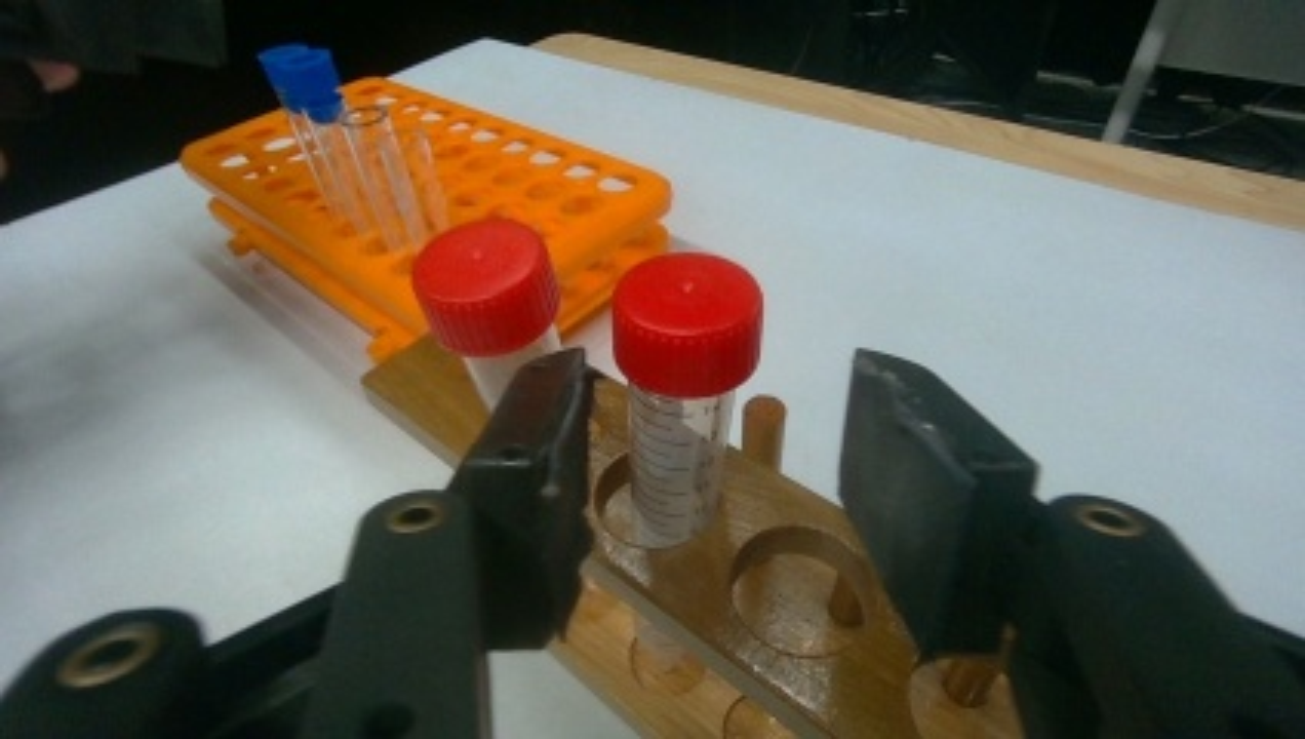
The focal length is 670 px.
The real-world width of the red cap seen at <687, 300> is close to 0.02 m.
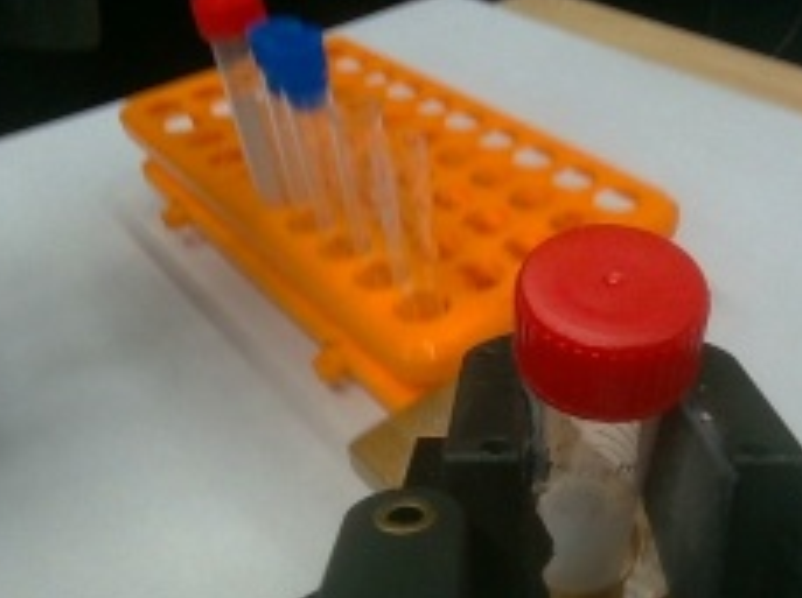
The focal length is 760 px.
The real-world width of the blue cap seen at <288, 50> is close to 0.02 m.
